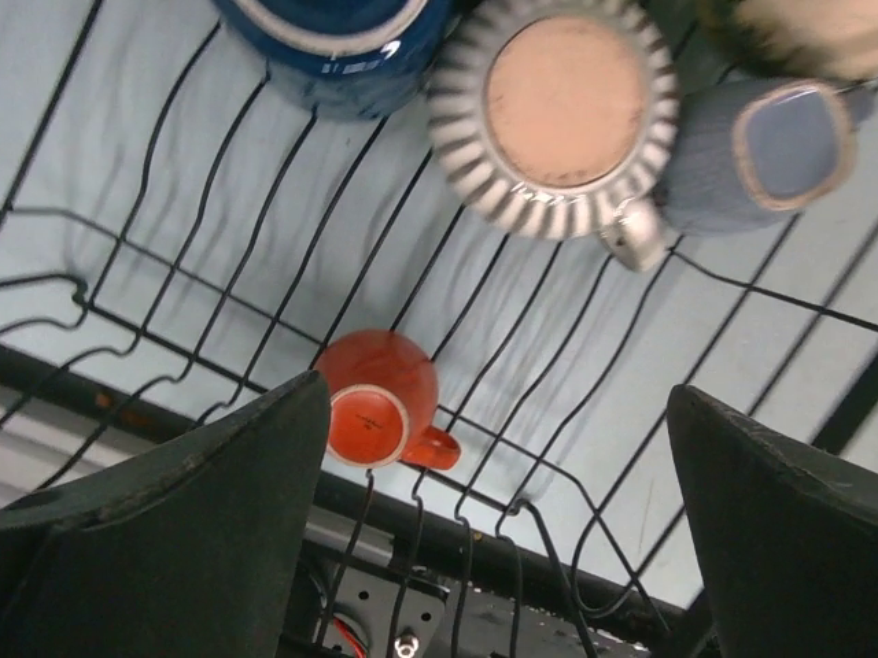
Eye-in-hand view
> Is the robot's tool lined up with the small orange-red cup at (375, 366), allowing 2 inches of error? Return JSON.
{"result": false}
> Is the robot's tool lined up with the grey-blue cup at (766, 143), allowing 2 inches of error? Return JSON.
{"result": false}
